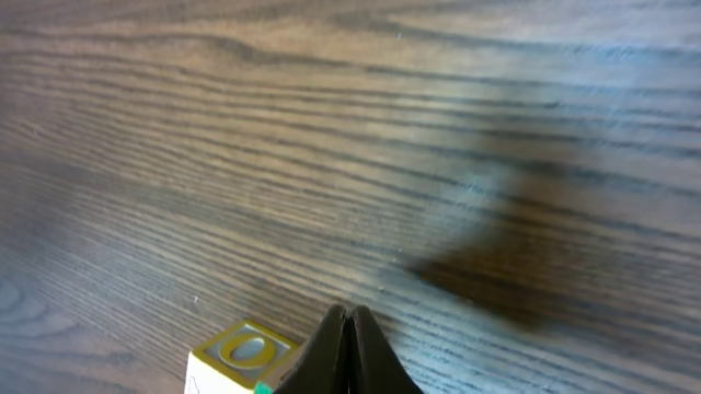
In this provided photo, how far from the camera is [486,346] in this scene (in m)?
0.11

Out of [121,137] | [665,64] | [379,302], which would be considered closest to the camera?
[665,64]

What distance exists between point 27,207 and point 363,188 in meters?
0.22

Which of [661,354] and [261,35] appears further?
[261,35]

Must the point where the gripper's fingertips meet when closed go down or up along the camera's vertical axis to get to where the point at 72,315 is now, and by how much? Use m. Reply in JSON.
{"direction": "down", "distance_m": 0.035}

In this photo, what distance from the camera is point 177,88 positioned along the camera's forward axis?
15.2cm

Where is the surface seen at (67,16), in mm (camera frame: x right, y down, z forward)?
(-145, -93, 182)

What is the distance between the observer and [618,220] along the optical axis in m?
0.09

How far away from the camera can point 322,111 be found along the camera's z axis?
0.12 m

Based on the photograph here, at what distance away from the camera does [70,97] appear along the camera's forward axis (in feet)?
0.61

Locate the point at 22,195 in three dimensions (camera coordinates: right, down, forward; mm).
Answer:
(-201, 0, 218)

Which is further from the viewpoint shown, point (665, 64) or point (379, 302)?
point (379, 302)

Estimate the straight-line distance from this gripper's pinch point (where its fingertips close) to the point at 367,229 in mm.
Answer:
35

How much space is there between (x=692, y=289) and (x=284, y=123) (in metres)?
0.12

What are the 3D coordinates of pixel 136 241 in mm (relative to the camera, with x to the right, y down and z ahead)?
(-104, 22, 174)

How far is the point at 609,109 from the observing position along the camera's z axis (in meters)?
0.09

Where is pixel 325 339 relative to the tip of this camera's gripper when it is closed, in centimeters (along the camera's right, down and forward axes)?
(-0.4, -0.5, -2.2)

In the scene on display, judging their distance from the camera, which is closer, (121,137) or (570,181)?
(570,181)

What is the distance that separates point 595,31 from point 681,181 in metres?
0.04

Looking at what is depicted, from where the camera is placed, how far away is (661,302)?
0.09 m

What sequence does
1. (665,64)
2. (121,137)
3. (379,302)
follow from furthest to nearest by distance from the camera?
(121,137) > (379,302) > (665,64)

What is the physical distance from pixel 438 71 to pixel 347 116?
1.26 inches

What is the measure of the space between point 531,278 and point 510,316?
0.51 inches

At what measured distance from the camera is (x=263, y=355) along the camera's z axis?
125mm

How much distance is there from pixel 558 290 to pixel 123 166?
189mm

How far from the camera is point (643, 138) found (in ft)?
0.28

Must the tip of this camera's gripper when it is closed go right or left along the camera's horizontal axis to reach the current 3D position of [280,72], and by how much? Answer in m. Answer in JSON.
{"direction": "left", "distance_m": 0.024}
